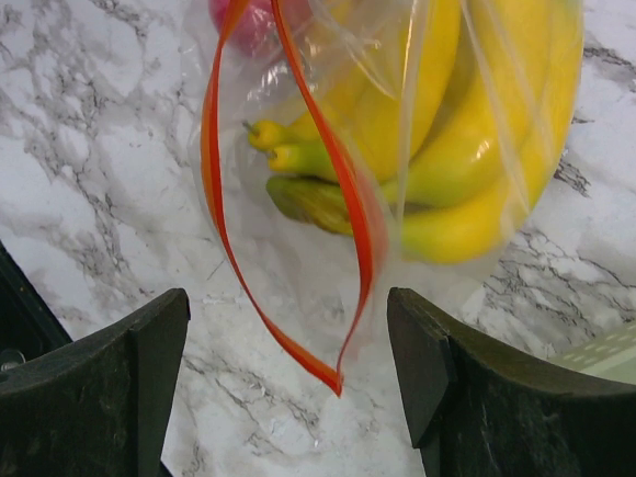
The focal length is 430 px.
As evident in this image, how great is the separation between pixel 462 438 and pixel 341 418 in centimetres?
25.4

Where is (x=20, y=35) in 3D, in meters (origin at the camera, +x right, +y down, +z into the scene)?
(-0.292, -0.199, 0.412)

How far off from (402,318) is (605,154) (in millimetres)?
283

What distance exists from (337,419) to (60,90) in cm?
38.3

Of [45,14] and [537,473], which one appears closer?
[537,473]

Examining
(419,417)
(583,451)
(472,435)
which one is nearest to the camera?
(583,451)

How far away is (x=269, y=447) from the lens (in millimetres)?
323

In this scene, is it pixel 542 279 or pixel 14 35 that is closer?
pixel 542 279

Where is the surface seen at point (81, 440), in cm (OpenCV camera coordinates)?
(-4.2, 3.6, 7.5)

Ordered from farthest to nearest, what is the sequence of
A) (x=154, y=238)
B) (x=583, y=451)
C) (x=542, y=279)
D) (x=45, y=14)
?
(x=45, y=14) → (x=154, y=238) → (x=542, y=279) → (x=583, y=451)

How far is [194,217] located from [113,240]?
7.6 cm

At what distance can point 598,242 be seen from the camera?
0.31 metres

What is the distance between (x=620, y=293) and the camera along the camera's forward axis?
12.07 inches

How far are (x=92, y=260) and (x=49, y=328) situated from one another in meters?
0.07

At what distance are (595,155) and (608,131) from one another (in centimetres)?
2.1

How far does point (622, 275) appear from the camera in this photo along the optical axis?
0.31 metres

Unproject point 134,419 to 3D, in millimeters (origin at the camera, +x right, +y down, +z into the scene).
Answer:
(-43, 42, 98)

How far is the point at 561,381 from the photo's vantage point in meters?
0.07

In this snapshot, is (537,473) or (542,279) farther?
(542,279)

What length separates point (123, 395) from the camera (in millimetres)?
92

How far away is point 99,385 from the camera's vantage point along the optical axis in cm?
8.1

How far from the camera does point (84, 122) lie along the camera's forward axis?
388 mm

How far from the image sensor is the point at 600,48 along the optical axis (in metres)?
0.33
